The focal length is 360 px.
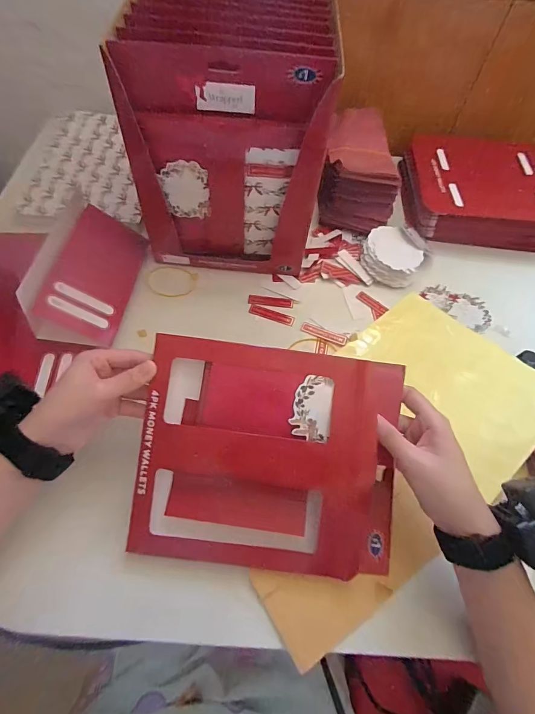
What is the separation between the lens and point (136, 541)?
312mm

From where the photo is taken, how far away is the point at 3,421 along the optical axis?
0.945ft

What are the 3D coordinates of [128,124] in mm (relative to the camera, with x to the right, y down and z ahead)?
(-133, -222, 340)

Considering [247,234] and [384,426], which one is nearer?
[384,426]

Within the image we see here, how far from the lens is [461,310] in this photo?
0.493 m

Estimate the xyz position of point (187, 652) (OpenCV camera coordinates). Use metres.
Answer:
(-0.091, 0.334, 0.404)

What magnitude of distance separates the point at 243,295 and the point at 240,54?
0.248 metres

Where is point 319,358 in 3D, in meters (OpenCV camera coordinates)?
(0.049, 0.001, 0.338)

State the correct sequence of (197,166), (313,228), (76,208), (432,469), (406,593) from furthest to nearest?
(313,228)
(76,208)
(197,166)
(406,593)
(432,469)

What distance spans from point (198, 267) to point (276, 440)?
0.888 feet

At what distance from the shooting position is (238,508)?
325mm

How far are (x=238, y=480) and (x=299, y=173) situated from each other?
1.025 ft

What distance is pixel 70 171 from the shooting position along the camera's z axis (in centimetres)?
55.4

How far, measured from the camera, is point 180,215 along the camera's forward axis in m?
0.427

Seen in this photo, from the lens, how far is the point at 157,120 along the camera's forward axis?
1.120ft

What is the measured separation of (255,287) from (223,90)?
22.1 centimetres

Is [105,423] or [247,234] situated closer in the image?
[105,423]

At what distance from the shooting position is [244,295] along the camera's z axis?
1.580ft

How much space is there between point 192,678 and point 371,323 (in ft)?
1.512

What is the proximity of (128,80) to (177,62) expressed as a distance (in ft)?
0.149

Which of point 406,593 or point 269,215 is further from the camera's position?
point 269,215

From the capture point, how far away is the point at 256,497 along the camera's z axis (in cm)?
32.8

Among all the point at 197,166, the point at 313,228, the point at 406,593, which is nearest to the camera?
the point at 406,593
